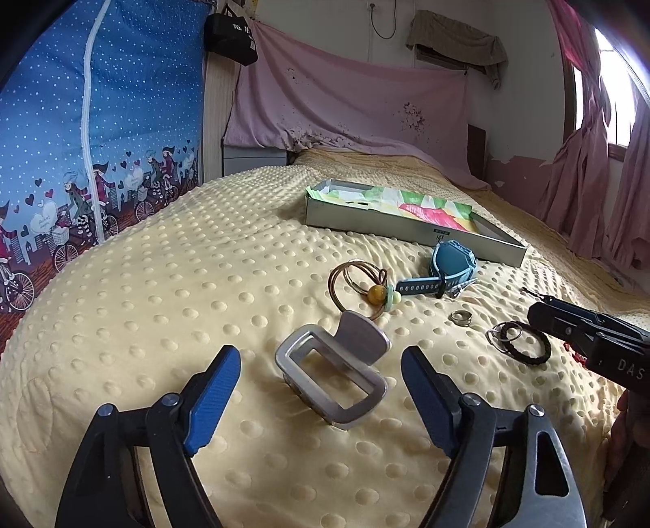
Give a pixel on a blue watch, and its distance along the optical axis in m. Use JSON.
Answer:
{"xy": [451, 264], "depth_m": 0.267}

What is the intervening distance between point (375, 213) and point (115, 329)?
29.5cm

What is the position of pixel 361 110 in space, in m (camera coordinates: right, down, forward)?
(0.286, -1.223, 1.452)

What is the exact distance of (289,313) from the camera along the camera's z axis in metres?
0.182

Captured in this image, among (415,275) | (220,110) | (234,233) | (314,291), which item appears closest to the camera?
(314,291)

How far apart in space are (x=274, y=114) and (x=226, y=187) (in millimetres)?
1239

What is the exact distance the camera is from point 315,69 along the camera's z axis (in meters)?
1.312

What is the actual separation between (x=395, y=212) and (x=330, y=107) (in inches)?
55.50

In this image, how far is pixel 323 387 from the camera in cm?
14.1

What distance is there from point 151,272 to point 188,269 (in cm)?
3.4

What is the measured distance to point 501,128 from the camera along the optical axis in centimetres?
125.1

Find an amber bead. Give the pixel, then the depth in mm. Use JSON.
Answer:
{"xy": [376, 294], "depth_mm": 215}

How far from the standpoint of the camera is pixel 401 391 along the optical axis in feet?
0.458

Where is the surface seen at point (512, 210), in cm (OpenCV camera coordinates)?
(106.2, -40.7, 104.9)

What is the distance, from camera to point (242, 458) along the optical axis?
0.315ft

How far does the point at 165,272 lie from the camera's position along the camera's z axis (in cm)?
18.1

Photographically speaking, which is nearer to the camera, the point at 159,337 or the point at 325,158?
the point at 159,337

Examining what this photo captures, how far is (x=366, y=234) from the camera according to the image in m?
0.322

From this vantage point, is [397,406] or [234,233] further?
[234,233]
